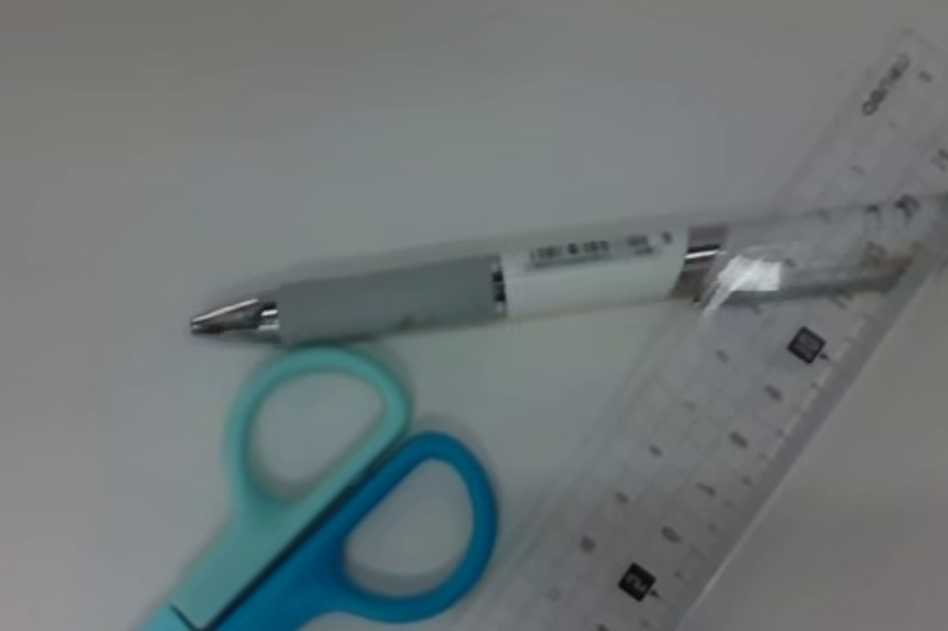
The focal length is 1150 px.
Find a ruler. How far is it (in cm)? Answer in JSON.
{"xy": [704, 433], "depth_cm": 20.9}
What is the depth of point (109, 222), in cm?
21.6
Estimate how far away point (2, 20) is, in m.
0.222
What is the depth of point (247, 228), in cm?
21.5
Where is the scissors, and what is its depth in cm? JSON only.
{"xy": [270, 572], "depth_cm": 20.2}
